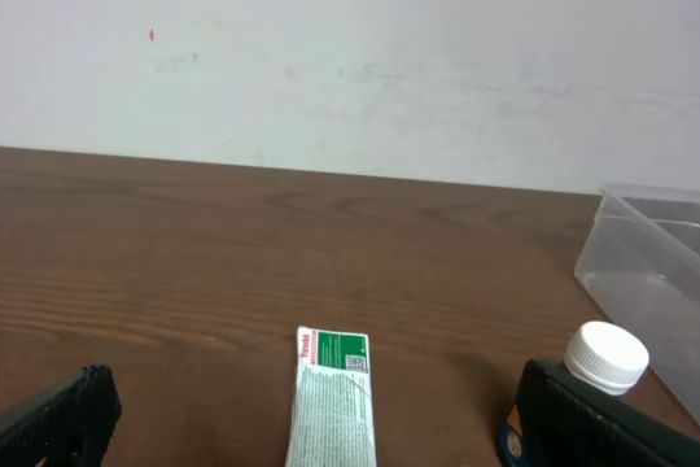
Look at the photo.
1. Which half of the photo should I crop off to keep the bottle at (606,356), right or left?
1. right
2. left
2.
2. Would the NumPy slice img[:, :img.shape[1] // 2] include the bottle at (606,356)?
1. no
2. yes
1.
